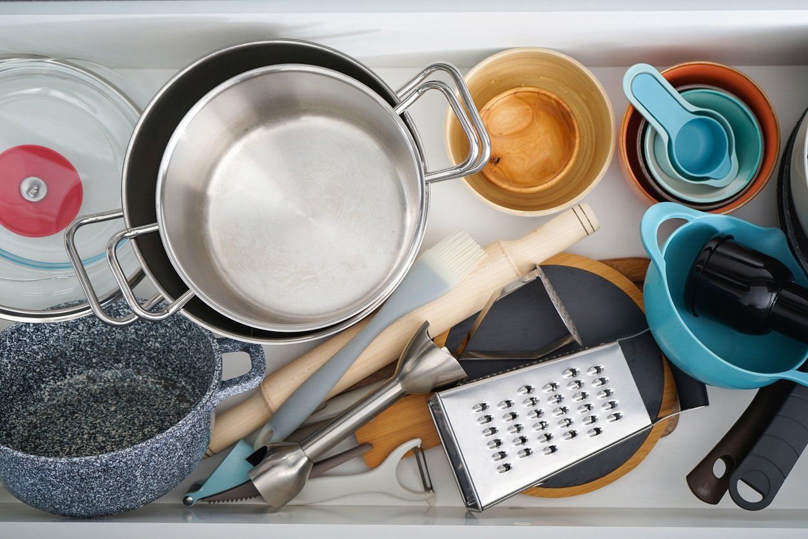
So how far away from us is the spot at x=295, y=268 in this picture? ~68.7 cm.
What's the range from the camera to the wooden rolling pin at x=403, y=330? ~70.5 cm.
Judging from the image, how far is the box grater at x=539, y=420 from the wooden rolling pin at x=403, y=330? ~13.3 cm.
